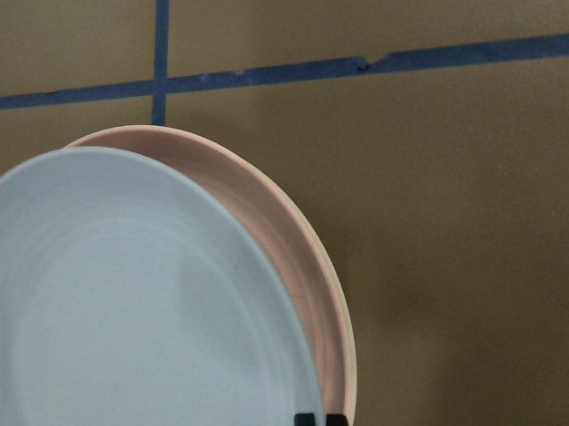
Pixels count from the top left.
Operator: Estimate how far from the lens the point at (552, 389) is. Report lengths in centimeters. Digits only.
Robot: 17.9
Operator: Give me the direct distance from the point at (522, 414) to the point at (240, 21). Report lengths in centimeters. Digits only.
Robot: 24.3
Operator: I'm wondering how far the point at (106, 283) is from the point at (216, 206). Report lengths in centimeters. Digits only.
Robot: 7.1
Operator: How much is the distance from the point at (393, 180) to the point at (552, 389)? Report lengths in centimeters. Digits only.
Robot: 11.3
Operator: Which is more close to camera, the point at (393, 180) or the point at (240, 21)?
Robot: point at (393, 180)
